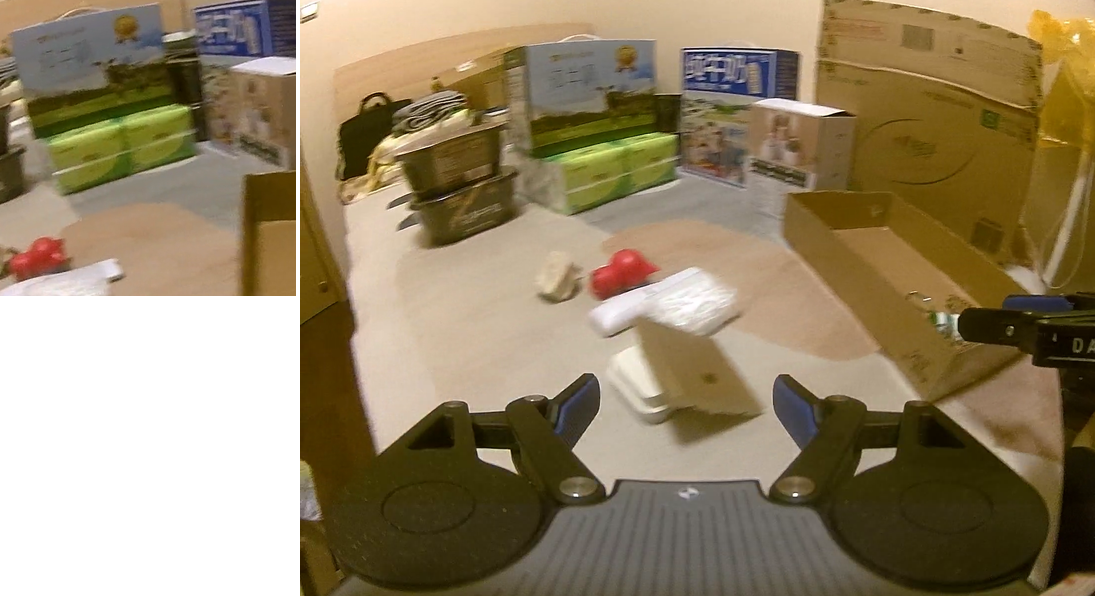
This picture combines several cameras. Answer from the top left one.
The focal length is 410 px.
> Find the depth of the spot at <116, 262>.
I'd estimate 45.2cm.
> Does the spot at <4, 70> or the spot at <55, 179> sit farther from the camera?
The spot at <4, 70> is deeper.
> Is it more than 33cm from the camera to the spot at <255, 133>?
yes
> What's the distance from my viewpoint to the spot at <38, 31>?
69.0cm or so.
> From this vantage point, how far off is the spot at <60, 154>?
It's about 67.9cm away.
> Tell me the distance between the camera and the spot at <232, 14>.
64.0cm or so.
